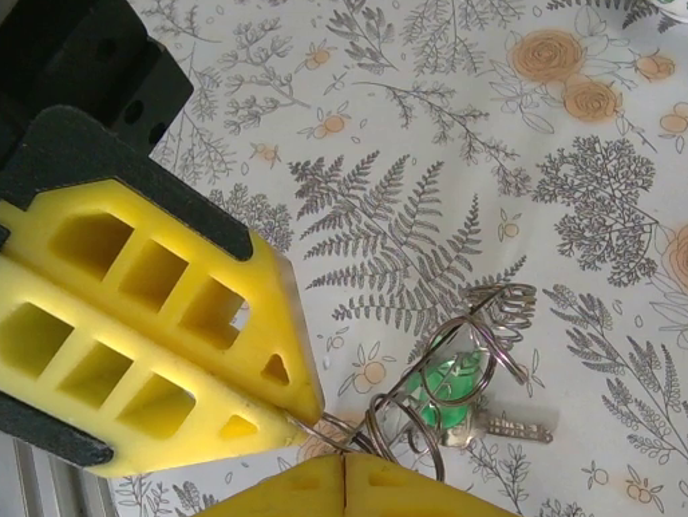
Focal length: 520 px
Given the spot at pixel (x=382, y=200) and the spot at pixel (x=256, y=373), the farther one from the lens is the spot at pixel (x=382, y=200).
For the spot at pixel (x=498, y=454) versus the spot at pixel (x=341, y=78), the deeper object is the spot at pixel (x=341, y=78).
From the look of it, the spot at pixel (x=502, y=70) is 0.31 m from the camera.
In this image, the depth of the spot at pixel (x=612, y=387) is roughly 0.23 m.
